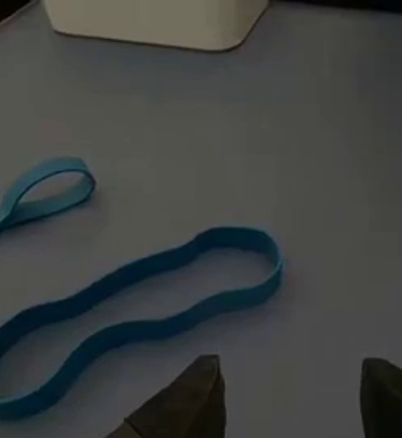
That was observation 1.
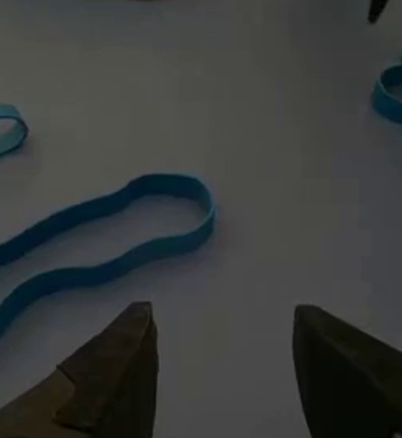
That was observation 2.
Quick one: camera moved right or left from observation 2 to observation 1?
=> Left
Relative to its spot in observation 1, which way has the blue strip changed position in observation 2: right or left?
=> Left
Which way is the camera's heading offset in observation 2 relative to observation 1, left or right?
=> Right
